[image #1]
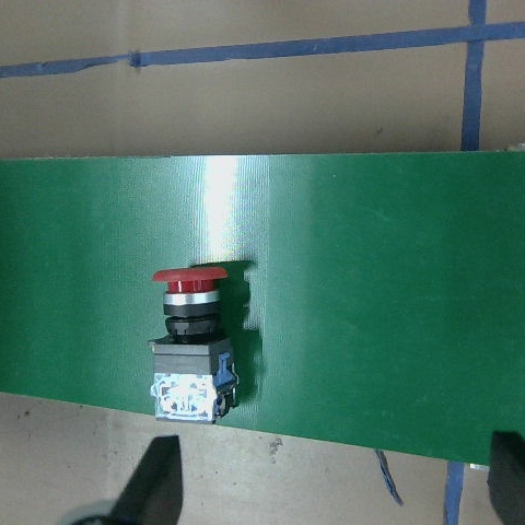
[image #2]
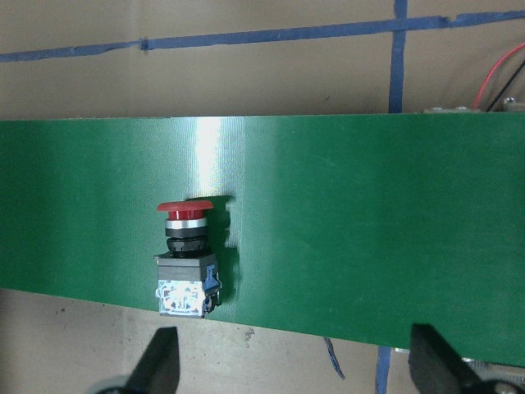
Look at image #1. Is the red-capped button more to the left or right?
left
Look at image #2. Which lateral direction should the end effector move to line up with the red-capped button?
left
